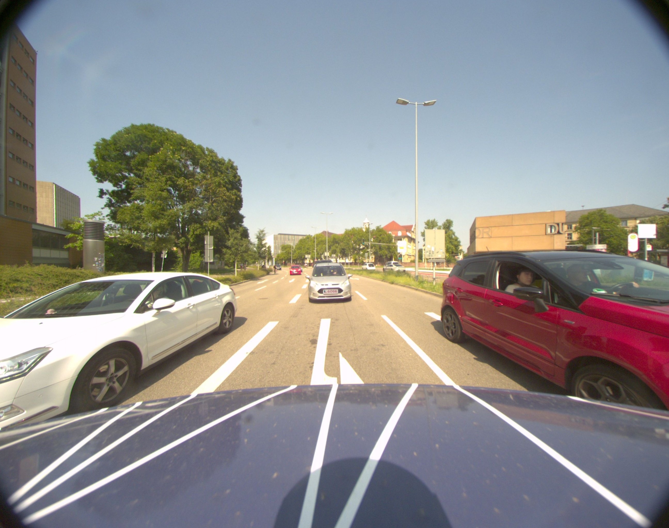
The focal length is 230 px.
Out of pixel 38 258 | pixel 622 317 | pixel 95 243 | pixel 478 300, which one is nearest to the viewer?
pixel 622 317

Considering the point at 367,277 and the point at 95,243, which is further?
the point at 367,277

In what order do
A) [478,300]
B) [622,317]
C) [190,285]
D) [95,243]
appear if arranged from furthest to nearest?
[95,243] → [190,285] → [478,300] → [622,317]

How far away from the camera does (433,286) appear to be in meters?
13.4

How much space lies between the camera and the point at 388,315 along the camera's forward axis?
23.6 feet

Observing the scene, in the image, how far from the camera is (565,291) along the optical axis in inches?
129

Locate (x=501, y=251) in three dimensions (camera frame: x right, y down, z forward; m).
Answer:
(21.62, -2.01, 30.62)

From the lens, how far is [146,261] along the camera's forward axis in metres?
35.6

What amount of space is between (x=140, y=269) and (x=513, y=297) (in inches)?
1842

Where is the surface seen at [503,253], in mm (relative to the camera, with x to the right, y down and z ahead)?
(23915, -1820, 33432)

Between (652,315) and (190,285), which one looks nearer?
(652,315)

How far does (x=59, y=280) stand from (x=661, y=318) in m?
20.2

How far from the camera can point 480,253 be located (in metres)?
34.8

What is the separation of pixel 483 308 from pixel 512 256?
37.4 meters

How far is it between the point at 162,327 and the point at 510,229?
121 ft

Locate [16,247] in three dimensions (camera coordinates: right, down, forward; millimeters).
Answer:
(-24080, -1414, 17721)

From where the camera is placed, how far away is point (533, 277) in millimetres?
2942

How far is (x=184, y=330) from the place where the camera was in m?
3.86

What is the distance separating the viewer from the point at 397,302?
9.56 m

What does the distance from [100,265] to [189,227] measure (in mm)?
16078

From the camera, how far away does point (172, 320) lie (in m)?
3.64

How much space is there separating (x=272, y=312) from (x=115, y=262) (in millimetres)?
33755

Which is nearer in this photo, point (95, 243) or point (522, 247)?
point (95, 243)
